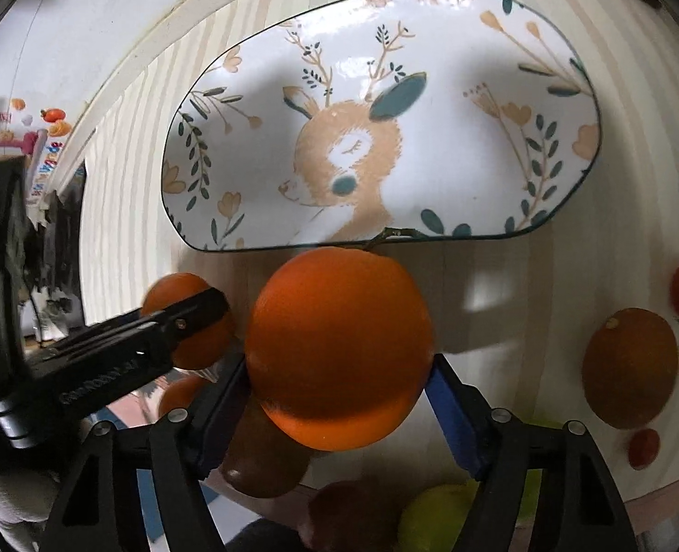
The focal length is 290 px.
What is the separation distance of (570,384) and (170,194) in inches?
11.21

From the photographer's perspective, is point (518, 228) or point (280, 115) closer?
point (518, 228)

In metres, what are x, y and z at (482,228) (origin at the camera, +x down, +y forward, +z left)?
(-0.019, 0.102, -0.056)

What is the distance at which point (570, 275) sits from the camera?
4.21 inches

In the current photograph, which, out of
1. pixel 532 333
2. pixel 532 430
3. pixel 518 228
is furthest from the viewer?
pixel 532 333

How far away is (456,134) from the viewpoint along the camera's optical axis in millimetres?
119

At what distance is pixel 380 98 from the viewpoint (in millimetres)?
134

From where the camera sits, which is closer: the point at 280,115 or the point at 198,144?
the point at 280,115

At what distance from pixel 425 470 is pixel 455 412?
0.335 ft

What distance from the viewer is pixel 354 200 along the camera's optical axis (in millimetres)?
139

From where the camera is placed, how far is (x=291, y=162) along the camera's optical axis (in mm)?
158

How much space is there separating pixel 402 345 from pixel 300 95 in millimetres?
157

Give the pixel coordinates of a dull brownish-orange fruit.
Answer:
(631, 369)

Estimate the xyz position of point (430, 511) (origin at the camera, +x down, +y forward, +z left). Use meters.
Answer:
(0.122, 0.106, -0.048)

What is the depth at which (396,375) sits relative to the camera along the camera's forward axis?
0.088 metres

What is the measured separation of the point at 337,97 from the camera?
144 mm

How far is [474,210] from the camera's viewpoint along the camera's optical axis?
0.360 ft

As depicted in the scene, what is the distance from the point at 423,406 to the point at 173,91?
14.40 inches

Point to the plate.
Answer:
(571, 52)
